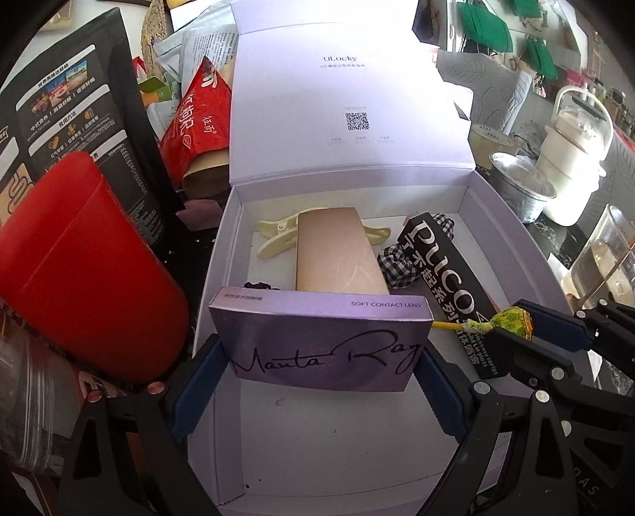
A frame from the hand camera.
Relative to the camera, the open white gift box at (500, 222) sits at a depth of 6 inches.
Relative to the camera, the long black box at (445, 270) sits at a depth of 5 inches.
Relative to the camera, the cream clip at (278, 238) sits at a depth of 8 inches.
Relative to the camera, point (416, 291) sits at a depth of 7 inches.
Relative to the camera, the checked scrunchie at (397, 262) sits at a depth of 6 inches.
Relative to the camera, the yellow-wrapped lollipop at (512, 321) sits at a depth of 4 inches.
